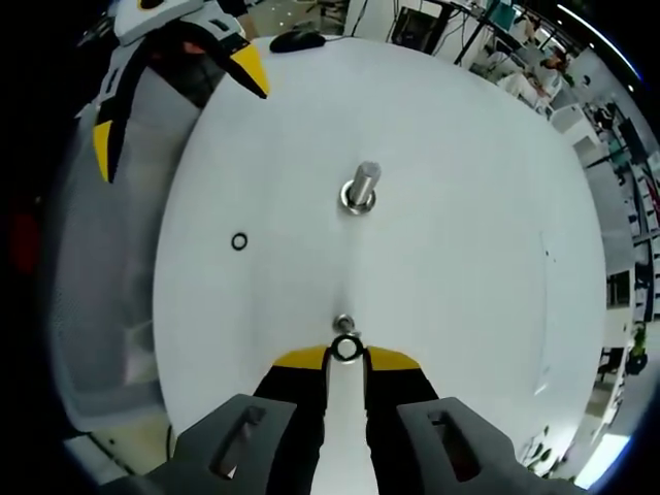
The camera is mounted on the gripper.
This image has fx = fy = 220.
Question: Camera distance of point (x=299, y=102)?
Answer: 24.7 centimetres, roughly.

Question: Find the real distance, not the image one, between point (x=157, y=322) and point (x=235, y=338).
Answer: ~10.6 centimetres

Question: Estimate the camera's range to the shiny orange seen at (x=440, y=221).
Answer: I don't see the shiny orange anywhere in the frame.

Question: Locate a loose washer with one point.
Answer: (x=239, y=242)

